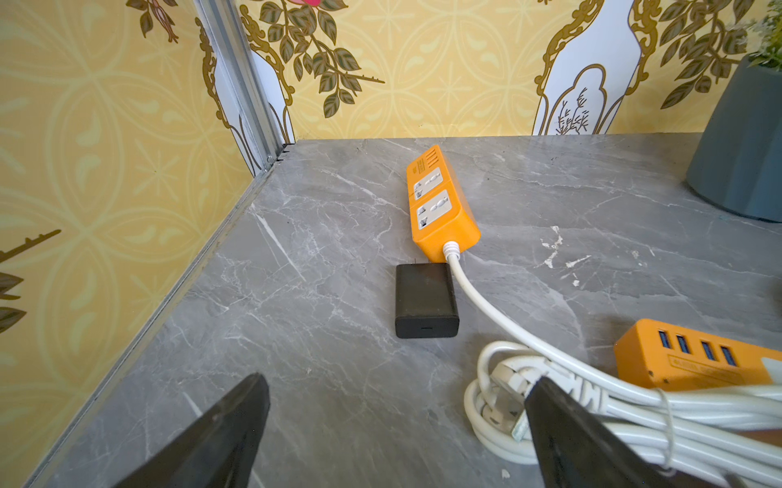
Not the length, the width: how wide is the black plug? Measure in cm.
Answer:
4.6 cm
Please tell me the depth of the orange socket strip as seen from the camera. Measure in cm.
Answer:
25.0 cm
